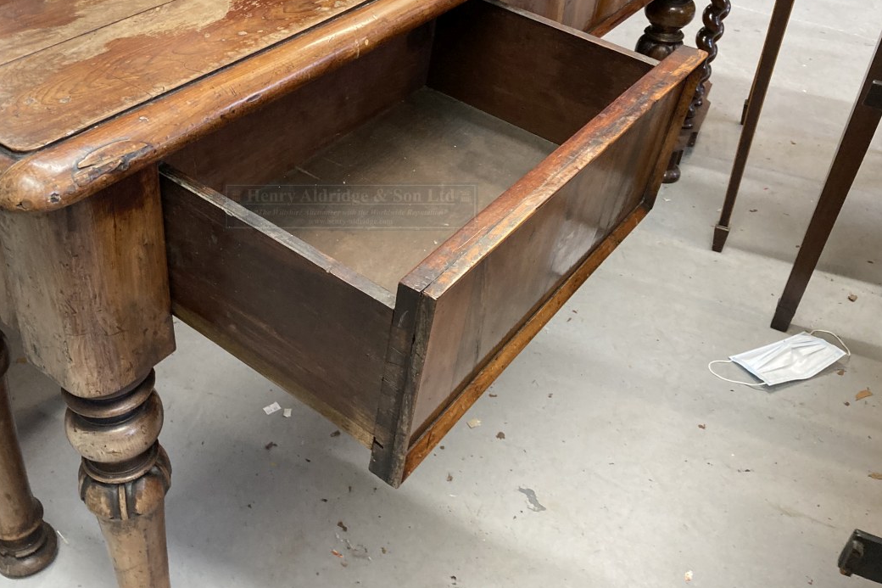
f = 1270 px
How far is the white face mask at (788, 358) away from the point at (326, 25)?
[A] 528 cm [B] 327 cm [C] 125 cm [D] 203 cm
[C] 125 cm
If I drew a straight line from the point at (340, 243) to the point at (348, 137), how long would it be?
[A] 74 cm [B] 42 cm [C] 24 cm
[C] 24 cm
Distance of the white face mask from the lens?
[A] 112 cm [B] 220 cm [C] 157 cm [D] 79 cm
[B] 220 cm
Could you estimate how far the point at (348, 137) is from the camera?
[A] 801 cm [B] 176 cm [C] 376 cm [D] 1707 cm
[B] 176 cm
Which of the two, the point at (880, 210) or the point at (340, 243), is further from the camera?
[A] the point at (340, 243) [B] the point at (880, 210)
[B] the point at (880, 210)
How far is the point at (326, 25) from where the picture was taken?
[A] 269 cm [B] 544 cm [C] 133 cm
[C] 133 cm
